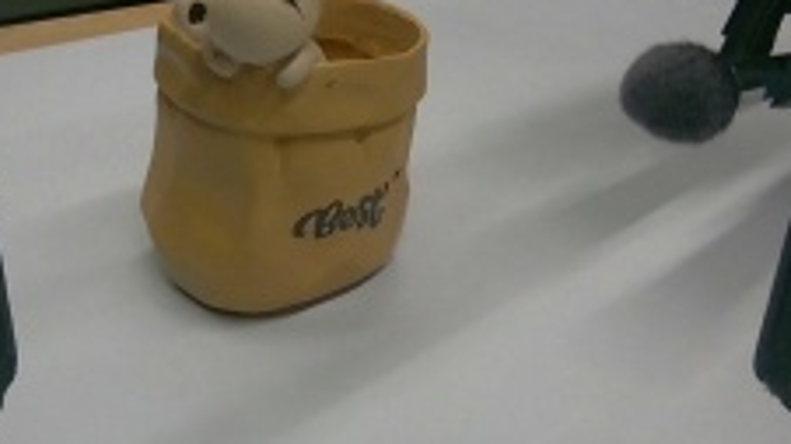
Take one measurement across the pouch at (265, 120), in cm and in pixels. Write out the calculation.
Real span ≈ 7.2 cm
Opposite edges: (156, 110), (411, 134)
Span in pixels = √((411 - 156)² + (134 - 110)²) = 256 px
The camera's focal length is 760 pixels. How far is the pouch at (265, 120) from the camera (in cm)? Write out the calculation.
Distance from the camera = focal length · real span / span in pixels = 760 · 7.2 / 256 = 21.4 cm
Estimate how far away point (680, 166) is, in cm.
34.0
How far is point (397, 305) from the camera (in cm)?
24.1
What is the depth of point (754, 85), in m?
0.273
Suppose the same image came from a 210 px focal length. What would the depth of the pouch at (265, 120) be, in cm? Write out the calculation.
Distance from the camera = focal length · real span / span in pixels = 210 · 7.2 / 256 = 5.9 cm
